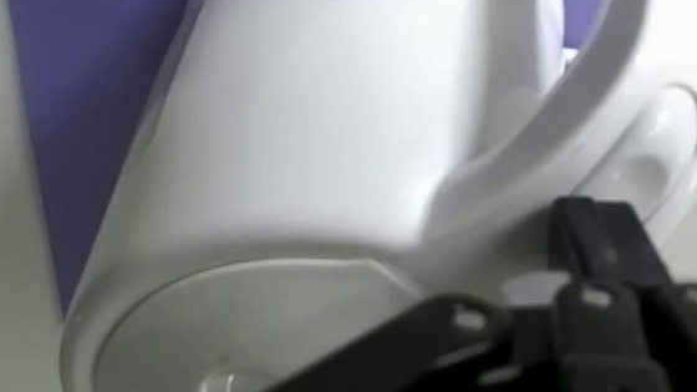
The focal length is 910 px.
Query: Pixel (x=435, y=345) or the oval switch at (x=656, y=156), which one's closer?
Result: pixel (x=435, y=345)
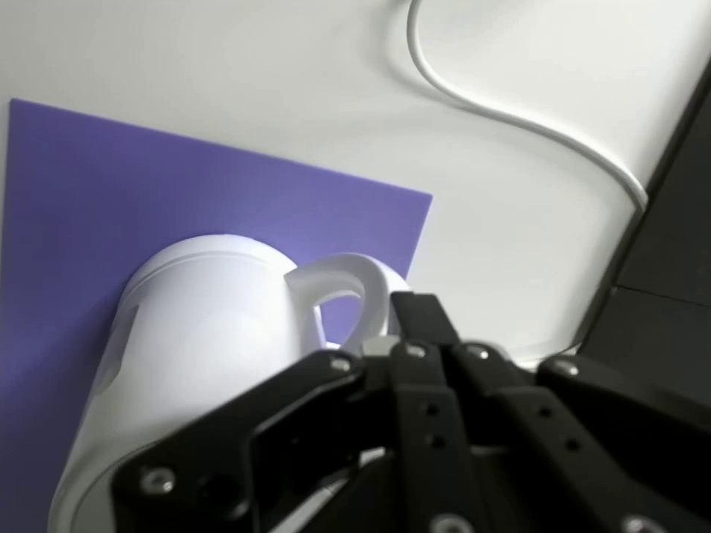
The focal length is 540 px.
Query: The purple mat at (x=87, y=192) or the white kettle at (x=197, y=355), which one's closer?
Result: the white kettle
